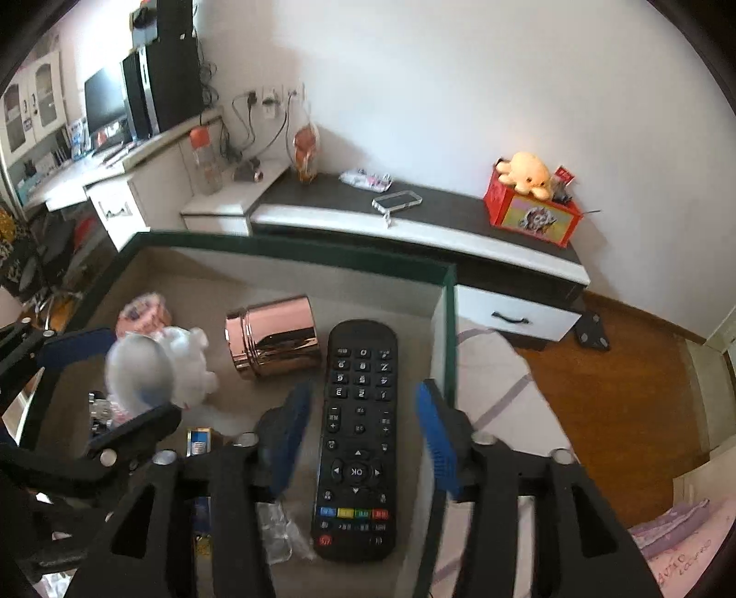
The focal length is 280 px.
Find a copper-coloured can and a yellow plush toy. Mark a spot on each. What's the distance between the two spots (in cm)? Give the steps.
Copper-coloured can: at (272, 337), depth ≈ 14.8 cm
Yellow plush toy: at (525, 173), depth ≈ 68.9 cm
Offset across the image ≈ 71.1 cm
Depth offset = 68.9 - 14.8 = 54.1 cm
Distance = √(offset across the image² + depth offset²) = √(71.1² + 54.1²) = 89.3 cm
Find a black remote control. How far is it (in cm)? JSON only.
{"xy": [353, 520], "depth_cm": 11.6}
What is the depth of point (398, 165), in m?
0.948
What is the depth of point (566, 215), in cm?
72.7
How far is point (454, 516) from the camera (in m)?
0.127
